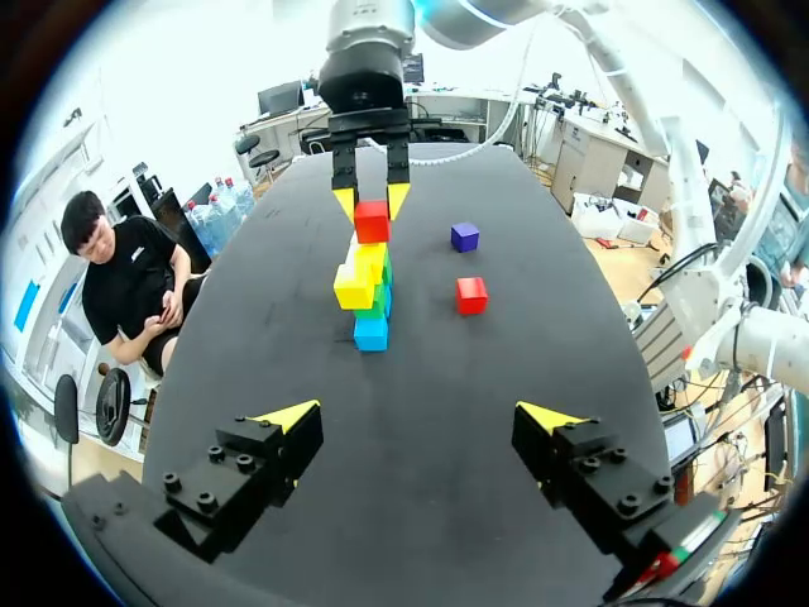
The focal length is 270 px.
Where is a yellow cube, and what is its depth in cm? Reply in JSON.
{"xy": [352, 281], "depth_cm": 23.0}
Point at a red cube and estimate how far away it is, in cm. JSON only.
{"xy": [470, 290], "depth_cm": 29.5}
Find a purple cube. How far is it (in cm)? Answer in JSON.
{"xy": [464, 233], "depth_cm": 36.0}
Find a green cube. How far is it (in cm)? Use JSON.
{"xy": [377, 309], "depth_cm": 26.3}
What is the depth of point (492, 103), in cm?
210.1
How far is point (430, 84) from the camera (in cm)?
193.1
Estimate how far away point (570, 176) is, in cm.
164.3
